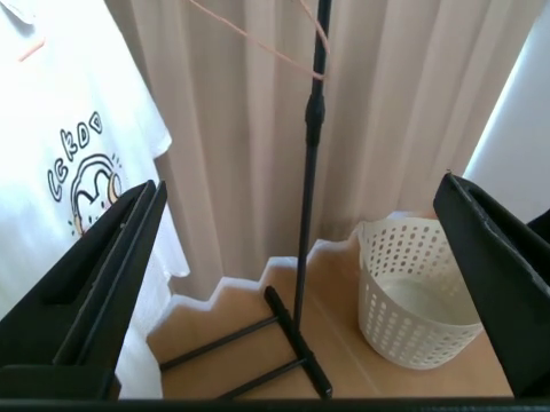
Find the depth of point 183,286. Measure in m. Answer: 1.26 m
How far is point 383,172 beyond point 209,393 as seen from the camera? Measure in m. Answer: 0.27 m
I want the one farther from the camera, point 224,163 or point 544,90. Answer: Point 544,90
